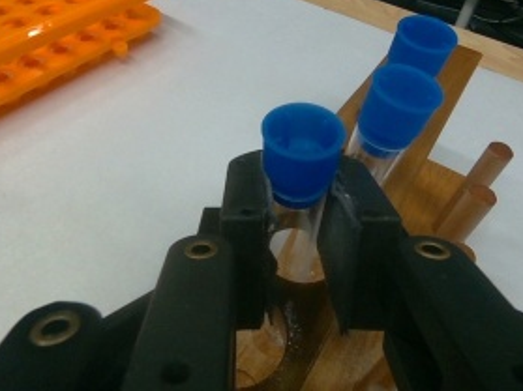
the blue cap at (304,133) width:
1.4 cm
